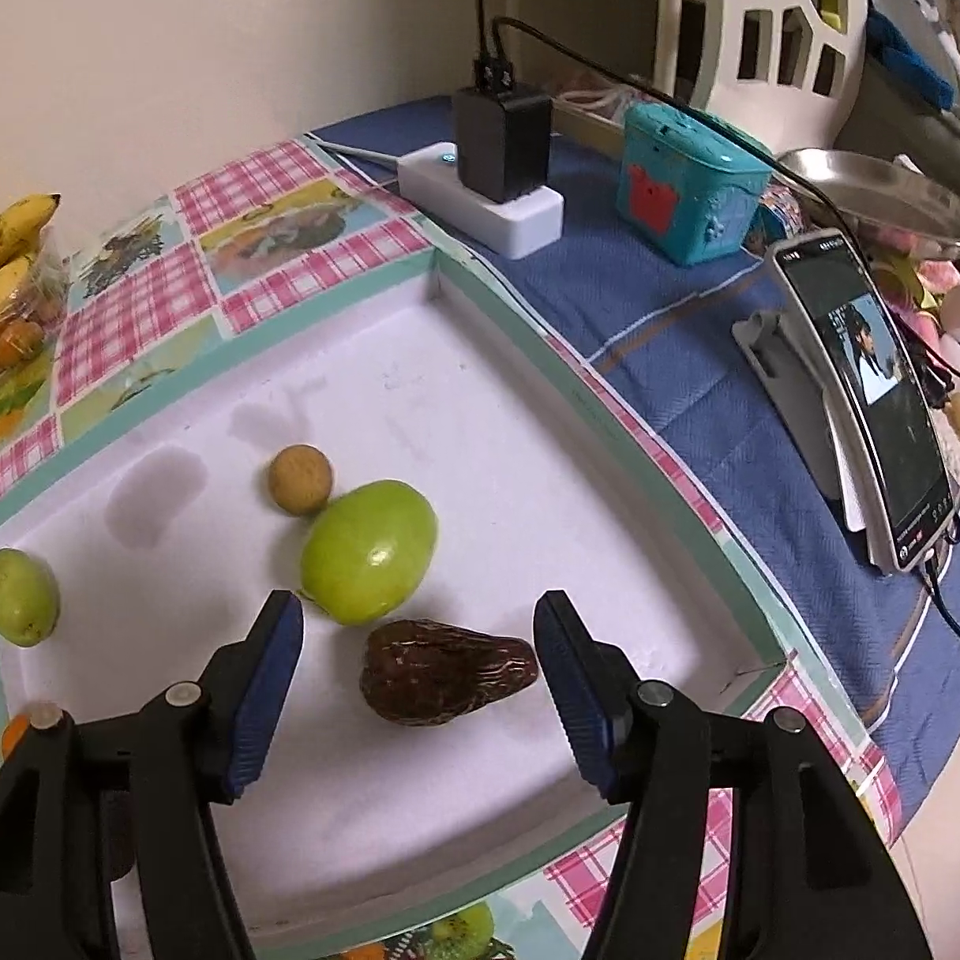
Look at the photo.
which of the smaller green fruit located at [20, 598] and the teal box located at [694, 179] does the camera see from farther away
teal box
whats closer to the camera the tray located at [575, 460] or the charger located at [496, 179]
tray
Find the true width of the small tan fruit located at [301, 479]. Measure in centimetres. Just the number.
2.7
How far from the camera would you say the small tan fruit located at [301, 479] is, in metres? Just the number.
0.176
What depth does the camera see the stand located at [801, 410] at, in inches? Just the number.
7.2
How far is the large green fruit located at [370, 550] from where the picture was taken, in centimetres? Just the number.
14.5
